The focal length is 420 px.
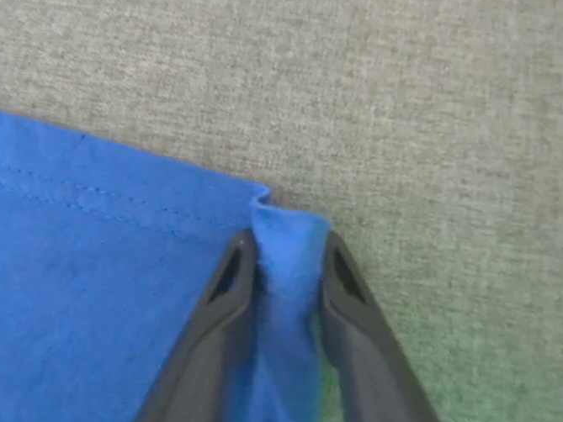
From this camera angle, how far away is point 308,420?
8.7cm

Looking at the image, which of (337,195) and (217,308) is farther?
(337,195)

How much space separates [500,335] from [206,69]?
9.8 cm

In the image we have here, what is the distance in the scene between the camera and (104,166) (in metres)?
0.099

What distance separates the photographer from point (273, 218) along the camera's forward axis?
0.089 metres

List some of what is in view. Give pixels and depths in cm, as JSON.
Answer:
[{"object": "grey cloth", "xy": [525, 358], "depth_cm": 9.8}]

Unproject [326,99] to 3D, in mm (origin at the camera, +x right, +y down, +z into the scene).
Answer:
(12, -29, 107)

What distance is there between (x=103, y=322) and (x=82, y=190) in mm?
31

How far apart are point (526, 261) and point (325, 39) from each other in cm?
7.6

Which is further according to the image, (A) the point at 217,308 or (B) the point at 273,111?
(B) the point at 273,111

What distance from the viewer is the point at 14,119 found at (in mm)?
101

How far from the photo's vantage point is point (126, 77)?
10.7 centimetres

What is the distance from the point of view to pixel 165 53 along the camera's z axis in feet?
0.356

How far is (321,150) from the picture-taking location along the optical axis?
10.4cm

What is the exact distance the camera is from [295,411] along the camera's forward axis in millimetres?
86

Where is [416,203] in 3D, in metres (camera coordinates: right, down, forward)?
(0.033, -0.002, 0.103)

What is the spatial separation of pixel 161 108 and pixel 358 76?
0.052 meters
